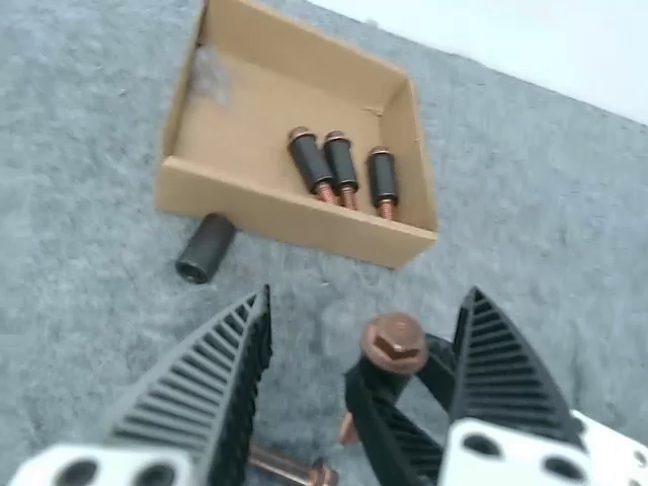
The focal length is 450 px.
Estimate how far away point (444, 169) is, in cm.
37.8
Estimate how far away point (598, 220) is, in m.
0.419
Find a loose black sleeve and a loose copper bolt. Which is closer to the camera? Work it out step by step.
Loose black sleeve: pixel (205, 246), depth ≈ 22.8 cm
Loose copper bolt: pixel (295, 470), depth ≈ 19.5 cm
Compare the depths: 19.5 < 22.8
Answer: loose copper bolt
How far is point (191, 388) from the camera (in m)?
0.089
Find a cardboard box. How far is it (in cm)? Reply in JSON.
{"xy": [285, 215], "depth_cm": 24.5}
